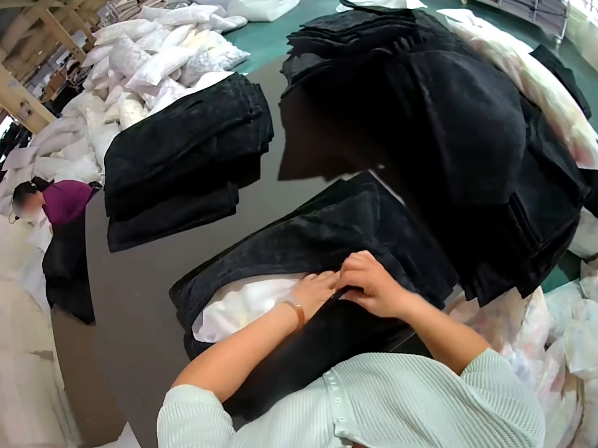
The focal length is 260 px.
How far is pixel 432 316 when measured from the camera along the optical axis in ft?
1.07

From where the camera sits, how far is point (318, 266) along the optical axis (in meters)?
0.46

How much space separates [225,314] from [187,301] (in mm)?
117

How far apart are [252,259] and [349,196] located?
0.24m

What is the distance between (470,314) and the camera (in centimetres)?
89.9

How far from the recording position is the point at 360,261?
1.222ft

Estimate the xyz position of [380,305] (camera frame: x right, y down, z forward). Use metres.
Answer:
(0.116, 0.115, 0.341)

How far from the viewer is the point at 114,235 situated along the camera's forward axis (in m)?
0.78

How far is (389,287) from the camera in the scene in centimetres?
35.2

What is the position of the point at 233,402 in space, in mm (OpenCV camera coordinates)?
(-134, 379, 438)

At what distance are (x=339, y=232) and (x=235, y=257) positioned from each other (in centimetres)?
20.6

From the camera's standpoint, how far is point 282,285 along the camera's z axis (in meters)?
0.45

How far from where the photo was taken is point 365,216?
49.1cm

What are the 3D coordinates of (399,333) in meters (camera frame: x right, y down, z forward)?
(0.208, 0.221, 0.465)

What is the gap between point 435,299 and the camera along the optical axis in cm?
45.7
